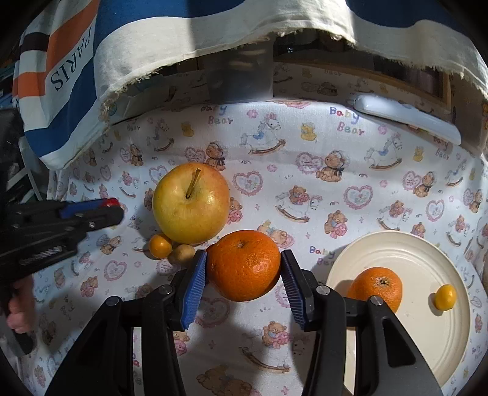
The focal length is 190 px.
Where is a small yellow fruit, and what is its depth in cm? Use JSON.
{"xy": [160, 244], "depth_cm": 18.4}
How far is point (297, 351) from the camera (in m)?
0.11
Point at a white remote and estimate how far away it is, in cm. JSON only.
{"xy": [368, 103], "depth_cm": 12.7}
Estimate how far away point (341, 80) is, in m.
0.21
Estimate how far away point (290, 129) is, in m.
0.17
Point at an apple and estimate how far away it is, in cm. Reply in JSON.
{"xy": [190, 199], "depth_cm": 17.4}
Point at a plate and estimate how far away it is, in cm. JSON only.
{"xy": [380, 250], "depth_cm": 16.3}
